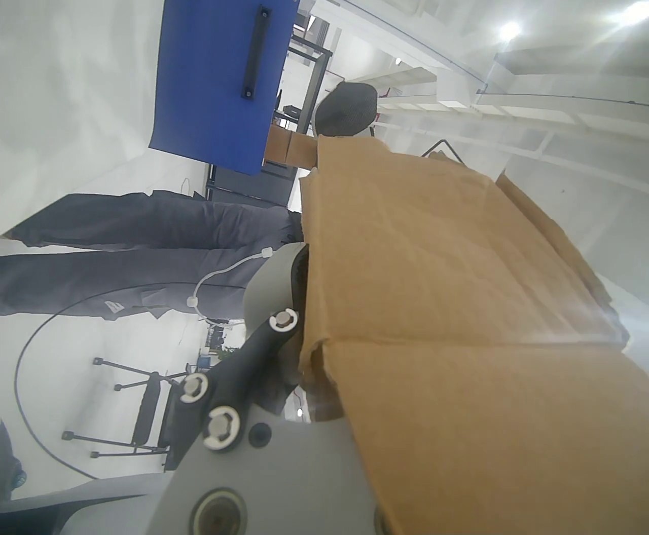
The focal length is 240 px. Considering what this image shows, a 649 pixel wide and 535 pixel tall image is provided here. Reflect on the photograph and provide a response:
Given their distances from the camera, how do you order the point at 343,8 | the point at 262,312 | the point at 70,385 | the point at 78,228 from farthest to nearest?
the point at 343,8, the point at 70,385, the point at 78,228, the point at 262,312

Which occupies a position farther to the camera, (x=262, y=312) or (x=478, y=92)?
(x=478, y=92)

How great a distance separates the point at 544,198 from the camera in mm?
3748

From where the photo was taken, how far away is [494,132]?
421.9 centimetres

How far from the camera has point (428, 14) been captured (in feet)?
11.984

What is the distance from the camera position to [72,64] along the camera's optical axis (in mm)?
173

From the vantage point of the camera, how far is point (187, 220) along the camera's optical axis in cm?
76.3

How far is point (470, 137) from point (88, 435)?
643.7 cm

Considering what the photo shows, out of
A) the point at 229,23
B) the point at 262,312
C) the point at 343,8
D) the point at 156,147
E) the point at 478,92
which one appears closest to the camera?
the point at 262,312

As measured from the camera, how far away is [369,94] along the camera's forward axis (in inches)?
7.58

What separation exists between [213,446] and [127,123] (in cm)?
38.7

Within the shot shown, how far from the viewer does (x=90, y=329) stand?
1512mm

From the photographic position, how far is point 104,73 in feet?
0.718

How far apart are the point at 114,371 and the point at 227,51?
243.3 centimetres

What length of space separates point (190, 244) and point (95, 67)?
1.990 ft

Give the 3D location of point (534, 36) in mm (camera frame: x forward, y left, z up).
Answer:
(3311, -3464, 3651)

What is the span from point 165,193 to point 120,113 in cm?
61.2

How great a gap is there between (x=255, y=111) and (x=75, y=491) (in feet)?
2.216

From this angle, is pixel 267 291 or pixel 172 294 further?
pixel 172 294

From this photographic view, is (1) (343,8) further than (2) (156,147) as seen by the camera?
Yes

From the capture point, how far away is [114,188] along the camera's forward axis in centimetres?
143.1

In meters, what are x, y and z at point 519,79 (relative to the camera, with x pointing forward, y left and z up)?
(3.938, -3.636, 3.333)

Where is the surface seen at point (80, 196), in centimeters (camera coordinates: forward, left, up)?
(75.1, 76.9, 23.3)
